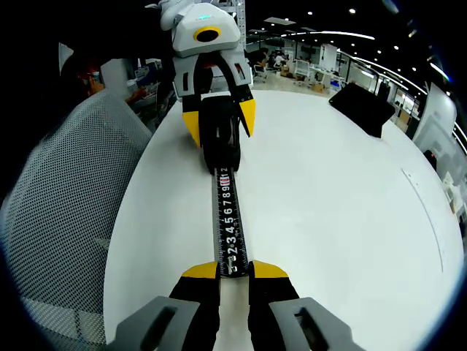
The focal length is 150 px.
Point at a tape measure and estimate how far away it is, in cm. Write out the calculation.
Position in the image: (230, 239)
Endpoints: (216, 223), (241, 221)
Apparent span = √((241 − 216)² + (223 − 221)²) = 25 px
Physical span ≈ 2.4 cm
Depth = focal length × physical span / apparent span = 150 × 2.4 / 25 = 14.4 cm
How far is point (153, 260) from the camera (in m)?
0.129
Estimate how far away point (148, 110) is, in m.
1.055
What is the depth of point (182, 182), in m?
0.199
